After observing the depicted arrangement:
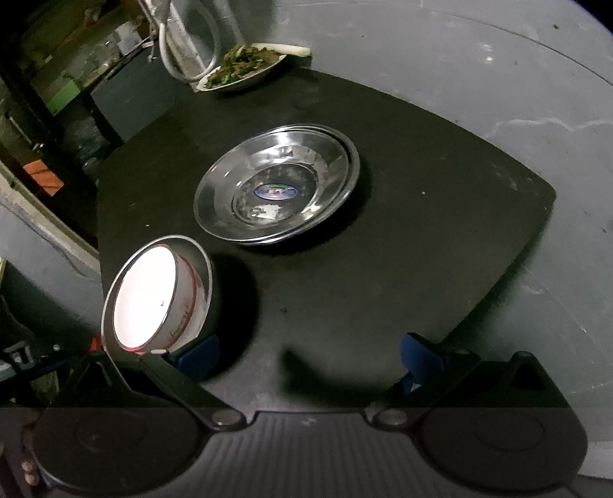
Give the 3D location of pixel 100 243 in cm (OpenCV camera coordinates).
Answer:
(-33.3, -3.7, 37.1)

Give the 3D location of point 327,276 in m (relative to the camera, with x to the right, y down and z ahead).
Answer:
(0.017, 0.008, 0.248)

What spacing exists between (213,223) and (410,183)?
20.1 cm

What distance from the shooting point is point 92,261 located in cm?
86.6

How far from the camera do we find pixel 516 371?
65mm

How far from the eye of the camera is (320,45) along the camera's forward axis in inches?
15.76

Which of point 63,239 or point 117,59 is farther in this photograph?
point 117,59

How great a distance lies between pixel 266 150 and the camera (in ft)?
1.06

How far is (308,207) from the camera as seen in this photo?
25.9 cm

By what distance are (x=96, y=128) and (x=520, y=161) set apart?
6.768 feet

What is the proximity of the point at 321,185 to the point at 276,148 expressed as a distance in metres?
0.09

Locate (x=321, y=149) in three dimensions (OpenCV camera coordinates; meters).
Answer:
(0.014, -0.128, 0.296)

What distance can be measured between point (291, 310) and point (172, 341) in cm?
10.2

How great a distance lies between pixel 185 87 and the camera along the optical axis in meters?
0.99

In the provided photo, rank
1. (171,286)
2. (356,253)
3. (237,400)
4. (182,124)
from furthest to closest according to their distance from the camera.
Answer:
(182,124), (356,253), (237,400), (171,286)

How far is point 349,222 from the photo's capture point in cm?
26.9

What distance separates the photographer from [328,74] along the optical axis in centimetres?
44.9

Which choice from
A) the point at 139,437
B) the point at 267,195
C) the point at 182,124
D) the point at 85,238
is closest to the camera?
the point at 139,437

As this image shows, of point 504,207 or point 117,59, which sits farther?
point 117,59

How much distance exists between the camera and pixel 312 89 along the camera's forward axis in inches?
16.62

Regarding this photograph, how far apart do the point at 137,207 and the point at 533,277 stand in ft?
1.96

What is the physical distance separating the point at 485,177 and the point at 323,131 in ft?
0.61

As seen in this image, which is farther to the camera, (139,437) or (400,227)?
(400,227)
